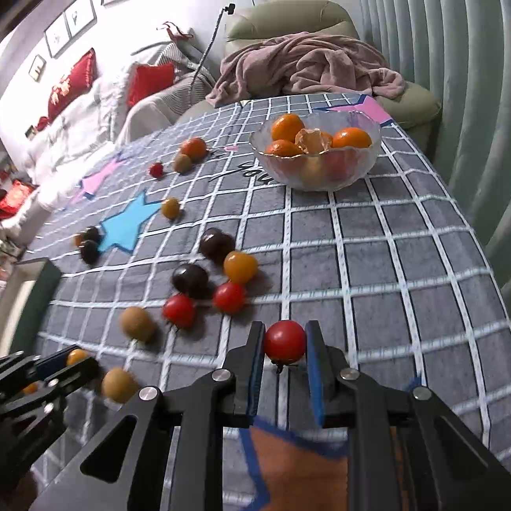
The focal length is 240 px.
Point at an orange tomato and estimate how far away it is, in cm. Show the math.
Position in the image: (240, 267)
Edge pixels: (223, 262), (256, 274)
Size in pixels = sqrt((256 - 223)^2 + (274 - 262)^2) = 35 px
Real size ≈ 2.4 cm
Depth = focal length * real size / size in pixels = 240 * 2.4 / 35 = 16.5 cm
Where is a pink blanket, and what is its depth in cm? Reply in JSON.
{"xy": [309, 67], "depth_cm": 62.4}
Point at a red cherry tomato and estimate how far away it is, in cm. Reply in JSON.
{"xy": [285, 340], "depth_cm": 10.0}
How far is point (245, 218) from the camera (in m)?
0.213
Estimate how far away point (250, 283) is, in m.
0.169
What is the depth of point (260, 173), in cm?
25.5
